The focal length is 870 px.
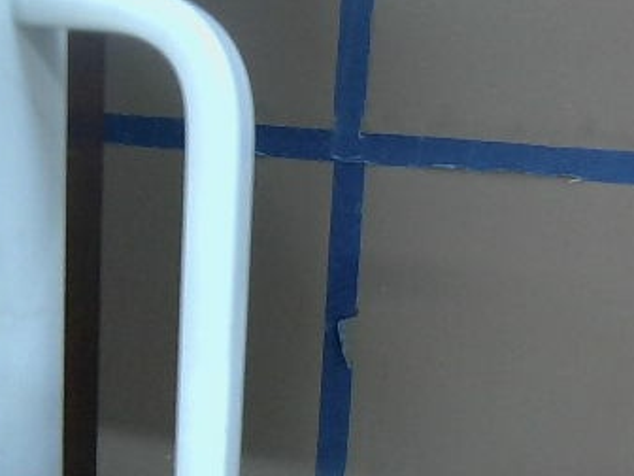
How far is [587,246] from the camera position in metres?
0.26

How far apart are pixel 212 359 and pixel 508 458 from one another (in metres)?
0.17

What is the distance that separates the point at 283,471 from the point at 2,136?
186 mm

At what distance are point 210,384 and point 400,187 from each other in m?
0.15

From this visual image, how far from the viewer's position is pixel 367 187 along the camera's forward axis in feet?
0.89

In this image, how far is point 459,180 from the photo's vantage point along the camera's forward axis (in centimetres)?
26.7

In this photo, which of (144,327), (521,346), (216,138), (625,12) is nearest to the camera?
(216,138)

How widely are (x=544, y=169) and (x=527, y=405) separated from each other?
75 millimetres

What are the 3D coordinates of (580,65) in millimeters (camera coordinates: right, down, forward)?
(79, -52, 255)

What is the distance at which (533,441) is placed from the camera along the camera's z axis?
27.5cm

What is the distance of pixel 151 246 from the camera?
28.8 centimetres

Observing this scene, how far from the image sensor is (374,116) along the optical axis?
0.27 metres

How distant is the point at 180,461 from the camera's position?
0.14 meters

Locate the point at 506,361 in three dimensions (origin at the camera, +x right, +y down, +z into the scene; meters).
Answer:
(0.060, 0.039, 0.272)

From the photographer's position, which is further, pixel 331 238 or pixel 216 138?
pixel 331 238

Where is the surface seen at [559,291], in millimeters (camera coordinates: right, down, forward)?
(75, 17, 266)

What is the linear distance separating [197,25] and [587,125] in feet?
0.53

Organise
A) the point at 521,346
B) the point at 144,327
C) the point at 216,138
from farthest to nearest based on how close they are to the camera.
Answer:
1. the point at 144,327
2. the point at 521,346
3. the point at 216,138

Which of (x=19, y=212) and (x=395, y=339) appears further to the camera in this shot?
(x=395, y=339)

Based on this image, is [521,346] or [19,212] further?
[521,346]

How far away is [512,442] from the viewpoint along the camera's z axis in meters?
0.28

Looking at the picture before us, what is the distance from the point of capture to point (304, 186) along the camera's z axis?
0.28 m

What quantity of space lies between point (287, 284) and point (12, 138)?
0.506 ft
